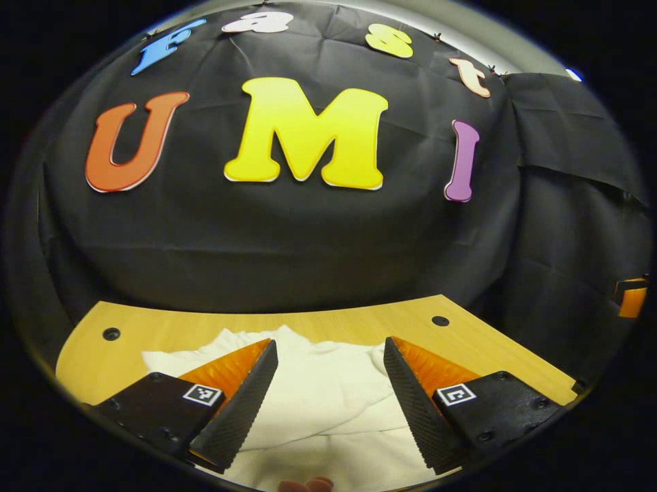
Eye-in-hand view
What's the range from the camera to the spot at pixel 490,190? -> Looks like 23.0 inches.
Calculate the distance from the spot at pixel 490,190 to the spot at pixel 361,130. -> 20.2 inches or so.
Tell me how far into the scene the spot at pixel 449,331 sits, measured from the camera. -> Somewhere near 16.9 inches.
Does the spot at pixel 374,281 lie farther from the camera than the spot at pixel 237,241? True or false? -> true
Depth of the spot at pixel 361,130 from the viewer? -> I'd estimate 17.1 inches.
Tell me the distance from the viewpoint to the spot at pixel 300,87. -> I'd estimate 14.3 inches.
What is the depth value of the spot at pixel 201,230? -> That's 15.8 inches.
